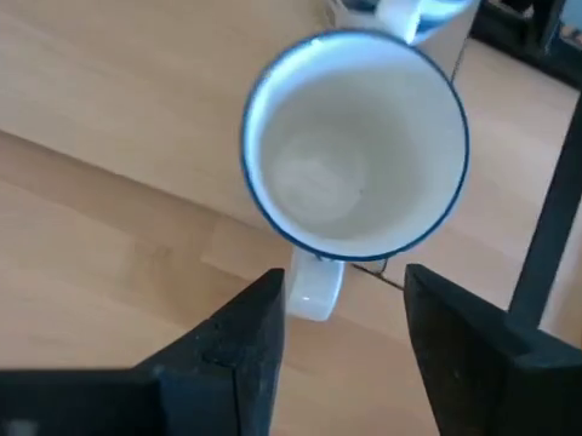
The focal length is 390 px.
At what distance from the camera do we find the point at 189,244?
0.285 meters

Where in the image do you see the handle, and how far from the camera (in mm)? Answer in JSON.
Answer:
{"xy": [315, 288], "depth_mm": 150}

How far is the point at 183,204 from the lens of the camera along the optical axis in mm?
285

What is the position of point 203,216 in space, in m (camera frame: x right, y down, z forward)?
(-0.063, -0.001, 0.286)

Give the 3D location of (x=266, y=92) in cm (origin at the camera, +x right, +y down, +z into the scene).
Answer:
(-0.9, -4.4, 14.0)

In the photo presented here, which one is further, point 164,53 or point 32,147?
point 32,147

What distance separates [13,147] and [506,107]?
1.191ft

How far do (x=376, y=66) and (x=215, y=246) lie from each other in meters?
0.183

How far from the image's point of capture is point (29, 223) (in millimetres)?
278

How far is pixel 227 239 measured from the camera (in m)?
0.287

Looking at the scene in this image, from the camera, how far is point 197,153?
242 mm

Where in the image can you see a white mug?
(354,144)

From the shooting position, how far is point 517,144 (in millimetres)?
302

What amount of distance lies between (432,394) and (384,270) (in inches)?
8.27

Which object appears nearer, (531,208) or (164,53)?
(164,53)

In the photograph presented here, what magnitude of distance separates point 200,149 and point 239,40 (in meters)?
0.072

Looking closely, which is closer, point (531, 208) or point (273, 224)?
point (273, 224)

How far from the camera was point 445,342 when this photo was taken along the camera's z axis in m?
0.079

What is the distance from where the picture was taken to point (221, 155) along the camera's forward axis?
0.242m
